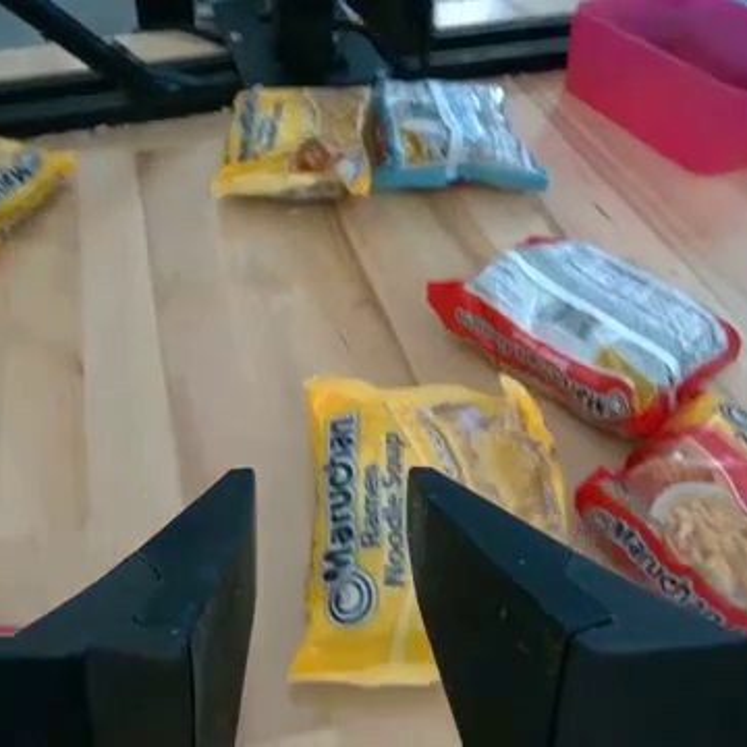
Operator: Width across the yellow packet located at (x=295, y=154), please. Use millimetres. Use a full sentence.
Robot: Edge to edge, the yellow packet located at (x=295, y=154) spans 99 mm.
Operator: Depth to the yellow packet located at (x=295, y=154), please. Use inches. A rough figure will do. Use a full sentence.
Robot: The yellow packet located at (x=295, y=154) has a depth from the camera of 18 in.
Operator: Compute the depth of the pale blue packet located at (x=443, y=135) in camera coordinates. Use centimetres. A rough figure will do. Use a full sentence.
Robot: The distance between the lens and the pale blue packet located at (x=443, y=135) is 48 cm.
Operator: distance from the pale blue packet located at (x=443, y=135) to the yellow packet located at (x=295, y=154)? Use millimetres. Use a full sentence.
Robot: The distance from the pale blue packet located at (x=443, y=135) to the yellow packet located at (x=295, y=154) is 109 mm.
